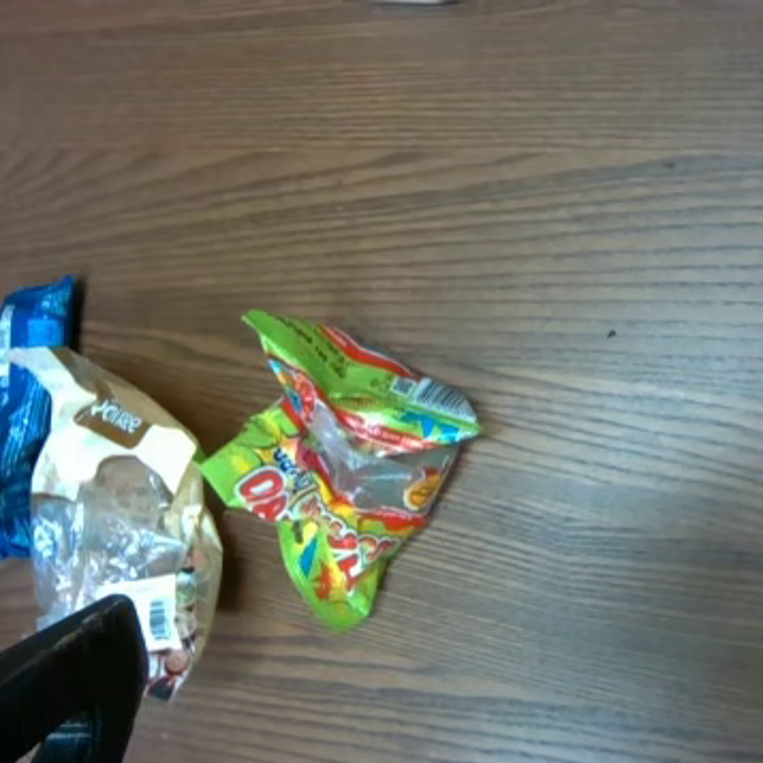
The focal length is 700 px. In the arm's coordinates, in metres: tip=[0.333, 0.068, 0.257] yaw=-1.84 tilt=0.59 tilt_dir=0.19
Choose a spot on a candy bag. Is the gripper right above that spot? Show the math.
Candy bag: at (353, 462)
Spot straight below the gripper: (624, 497)
Offset right in the image: about -0.127 m
Offset up in the image: about 0.017 m
Image right, in the arm's axes = (cos(yaw), sin(yaw)) = (cos(-1.84), sin(-1.84)) = (-0.266, -0.964)
Image up, in the arm's axes = (-sin(yaw), cos(yaw)) = (0.964, -0.266)
Move = offset right * image right + offset up * image up = -0.127 * (-0.266, -0.964) + 0.017 * (0.964, -0.266) = (0.050, 0.118) m
Target = tip + move = (0.333, 0.068) + (0.050, 0.118) = (0.383, 0.186) m
Distance to move = sqrt(0.050^2 + 0.118^2) = 0.128 m
Lined up (within 0.02 m)? 0.128 >= 0.02, so no
